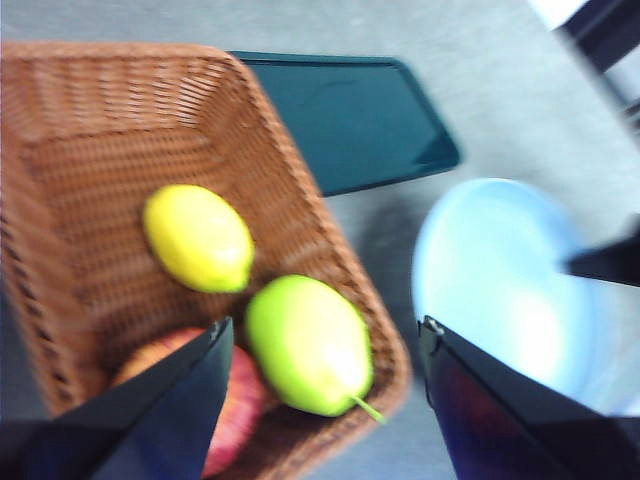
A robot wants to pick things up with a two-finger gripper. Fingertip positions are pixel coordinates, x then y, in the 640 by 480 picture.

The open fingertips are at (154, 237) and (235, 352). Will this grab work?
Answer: No

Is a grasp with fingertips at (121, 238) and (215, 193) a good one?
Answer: Yes

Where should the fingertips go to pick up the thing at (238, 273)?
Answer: [[130, 262], [251, 228]]

